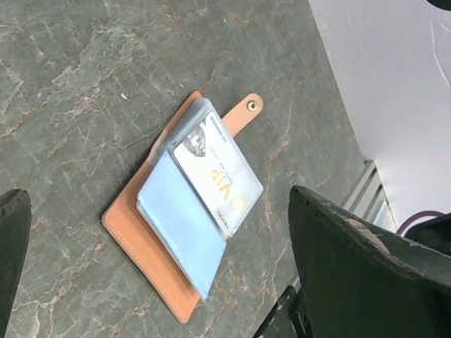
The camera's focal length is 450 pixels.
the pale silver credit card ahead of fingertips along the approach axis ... 5.1 inches
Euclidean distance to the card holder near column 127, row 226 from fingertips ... 5.7 inches
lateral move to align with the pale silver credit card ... Right by 1.5 inches
